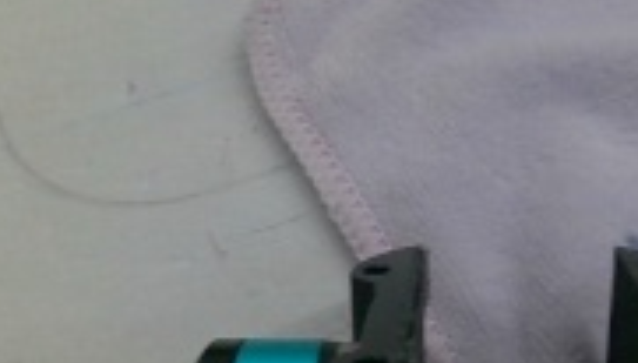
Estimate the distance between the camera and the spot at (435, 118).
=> Approx. 13.8 centimetres
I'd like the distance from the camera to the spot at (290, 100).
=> Approx. 14.3 centimetres
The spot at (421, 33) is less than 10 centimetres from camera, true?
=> No
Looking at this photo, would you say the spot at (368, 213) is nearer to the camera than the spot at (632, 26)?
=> Yes
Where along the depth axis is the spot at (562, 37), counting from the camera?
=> Approx. 14.9 centimetres
